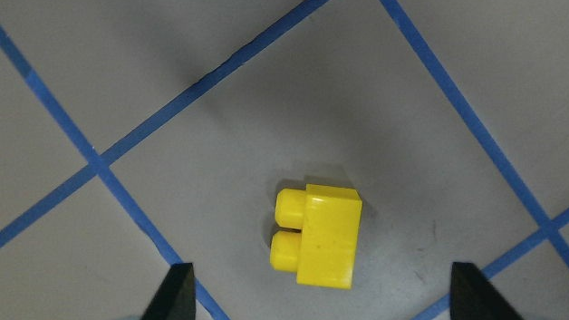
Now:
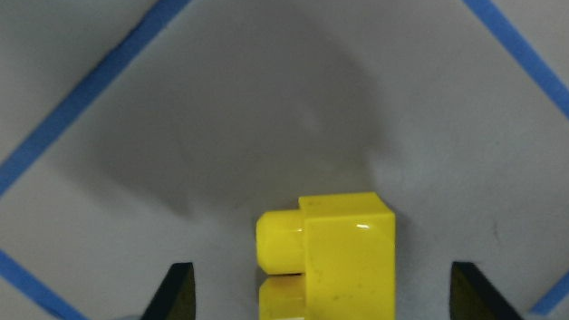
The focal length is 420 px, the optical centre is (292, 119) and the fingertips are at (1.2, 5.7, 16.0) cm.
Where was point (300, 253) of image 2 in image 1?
[301, 216]
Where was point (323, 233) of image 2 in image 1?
[316, 205]
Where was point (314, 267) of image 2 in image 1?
[308, 224]
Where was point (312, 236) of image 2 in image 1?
[309, 205]
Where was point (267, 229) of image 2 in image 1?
[284, 198]
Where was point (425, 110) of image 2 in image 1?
[396, 142]
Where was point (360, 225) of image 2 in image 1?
[339, 203]
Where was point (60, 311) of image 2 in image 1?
[147, 229]
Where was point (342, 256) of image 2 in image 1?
[325, 222]
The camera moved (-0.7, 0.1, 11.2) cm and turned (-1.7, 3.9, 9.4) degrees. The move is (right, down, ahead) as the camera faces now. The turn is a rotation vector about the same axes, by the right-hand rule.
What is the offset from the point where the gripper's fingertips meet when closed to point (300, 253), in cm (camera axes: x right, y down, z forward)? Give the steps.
In image 1: (301, 216)
Lens distortion: small
With the camera's turn undone = (301, 216) rotated by (1.7, -3.9, -9.4) degrees = (287, 203)
Parallax in y = 203 - 253 = -50 px
Pixels from centre = 203 - 119 = 84 px
Depth = (focal length × move down - pixels from centre × move ahead) / parallax = (420 × 0.1 - 84 × 11.2) / (-50) = (42 - 940.8) / (-50) = -898.8 / (-50) = 18.0 cm
Right of the camera = (x - centre x) × depth / focal length = (300 - 292) × 18.0 / 420 = 0.3 cm
Down from the camera = (y - centre y) × depth / focal length = (253 - 119) × 18.0 / 420 = 5.7 cm
From the fingertips = (right, down, depth) - fingertips = (0.3, 5.7, 18.0) - (1.2, 5.7, 16.0) = (-0.9, 0.0, 2.0) cm
Would closing now pinch that exact spot? no
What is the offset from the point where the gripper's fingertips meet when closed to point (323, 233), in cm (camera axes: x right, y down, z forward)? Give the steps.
In image 1: (316, 205)
Lens distortion: small
With the camera's turn undone = (316, 205) rotated by (1.7, -3.9, -9.4) degrees = (300, 189)
Parallax in y = 189 - 233 = -44 px
Pixels from centre = 189 - 119 = 70 px
Depth = (focal length × move down - pixels from centre × move ahead) / parallax = (420 × 0.1 - 70 × 11.2) / (-44) = (42 - 784) / (-44) = -742 / (-44) = 16.9 cm
Right of the camera = (x - centre x) × depth / focal length = (323 - 292) × 16.9 / 420 = 1.2 cm
Down from the camera = (y - centre y) × depth / focal length = (233 - 119) × 16.9 / 420 = 4.6 cm
From the fingertips = (right, down, depth) - fingertips = (1.2, 4.6, 16.9) - (1.2, 5.7, 16.0) = (0.0, -1.1, 0.9) cm
Would closing now pinch that exact spot? maybe
